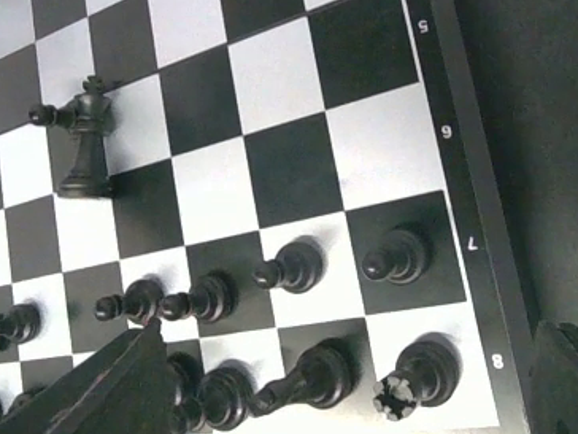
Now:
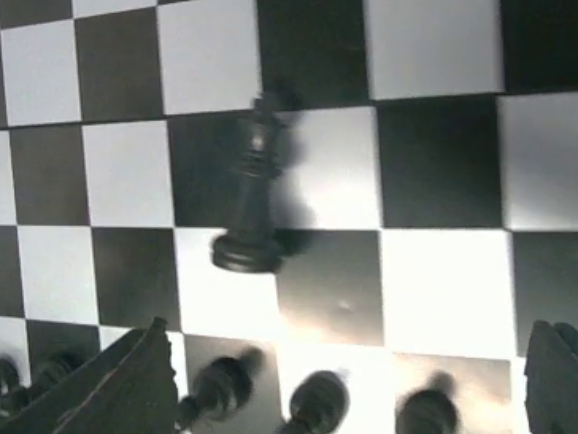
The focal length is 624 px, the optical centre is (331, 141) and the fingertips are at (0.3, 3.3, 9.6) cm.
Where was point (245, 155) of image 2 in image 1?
[79, 118]
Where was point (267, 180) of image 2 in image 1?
[100, 138]
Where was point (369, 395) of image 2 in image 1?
[178, 284]
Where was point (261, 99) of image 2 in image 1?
[89, 79]
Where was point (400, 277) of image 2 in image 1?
[187, 189]
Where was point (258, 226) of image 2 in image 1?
[87, 164]
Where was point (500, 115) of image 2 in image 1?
[230, 57]
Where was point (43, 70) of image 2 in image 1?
out of view
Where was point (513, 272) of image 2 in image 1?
[249, 165]
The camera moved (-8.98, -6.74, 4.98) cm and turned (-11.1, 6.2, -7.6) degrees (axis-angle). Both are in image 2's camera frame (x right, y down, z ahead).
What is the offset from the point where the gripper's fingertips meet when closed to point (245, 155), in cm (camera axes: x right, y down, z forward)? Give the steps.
In image 1: (79, 118)
Lens distortion: small
With the camera's turn undone = (79, 118) rotated by (11.1, -6.2, 7.6) degrees = (1, -51)
Disparity in x = 1 - 245 = -244 px
Pixels from centre = 1 - 331 = -330 px
Depth = (focal length · move right - pixels from centre · move ahead) / disparity = (624 · (-8.98) - (-330) · 4.98) / (-244) = (-5603.52 - (-1643.4)) / (-244) = -3960.12 / (-244) = 16.2 cm
Right of the camera = (x - centre x) · depth / focal length = (245 - 331) · 16.2 / 624 = -2.2 cm
Down from the camera = (y - centre y) · depth / focal length = (155 - 141) · 16.2 / 624 = 0.4 cm
Offset = (right, down, depth) - fingertips = (-2.2, 0.4, 16.2) - (0.3, 3.3, 9.6) = (-2.5, -2.9, 6.6) cm
Is that point where the fingertips would close? no
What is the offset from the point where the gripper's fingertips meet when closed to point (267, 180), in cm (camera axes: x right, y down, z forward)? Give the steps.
In image 1: (100, 138)
Lens distortion: small
With the camera's turn undone = (100, 138) rotated by (11.1, -6.2, 7.6) degrees = (24, -25)
Disparity in x = 24 - 267 = -243 px
Pixels from centre = 24 - 331 = -307 px
Depth = (focal length · move right - pixels from centre · move ahead) / disparity = (624 · (-8.98) - (-307) · 4.98) / (-243) = (-5603.52 - (-1528.86)) / (-243) = -4074.66 / (-243) = 16.8 cm
Right of the camera = (x - centre x) · depth / focal length = (267 - 331) · 16.8 / 624 = -1.7 cm
Down from the camera = (y - centre y) · depth / focal length = (180 - 141) · 16.8 / 624 = 1.1 cm
Offset = (right, down, depth) - fingertips = (-1.7, 1.1, 16.8) - (0.3, 3.3, 9.6) = (-2.0, -2.2, 7.2) cm
Is that point where the fingertips would close? no
